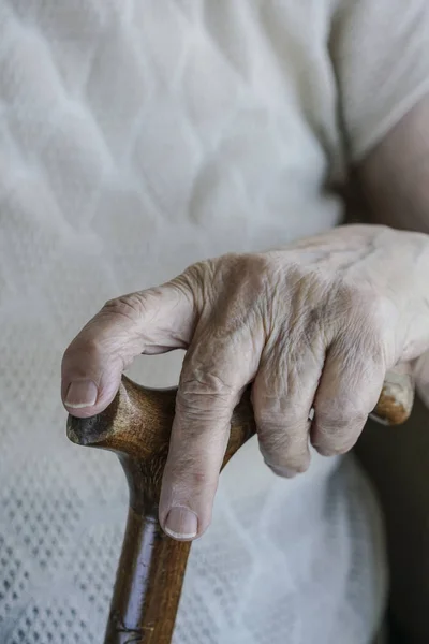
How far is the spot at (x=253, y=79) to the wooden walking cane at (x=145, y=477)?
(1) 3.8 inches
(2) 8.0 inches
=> 2
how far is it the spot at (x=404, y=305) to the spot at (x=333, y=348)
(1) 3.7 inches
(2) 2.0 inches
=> 2
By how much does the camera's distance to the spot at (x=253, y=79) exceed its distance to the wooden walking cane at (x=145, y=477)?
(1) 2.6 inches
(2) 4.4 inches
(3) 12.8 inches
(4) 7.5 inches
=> 2
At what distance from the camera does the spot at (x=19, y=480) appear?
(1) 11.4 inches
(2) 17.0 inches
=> 2
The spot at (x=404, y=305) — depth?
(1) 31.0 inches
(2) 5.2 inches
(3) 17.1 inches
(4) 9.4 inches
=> 3
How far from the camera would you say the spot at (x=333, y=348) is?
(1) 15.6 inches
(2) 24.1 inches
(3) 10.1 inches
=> 1
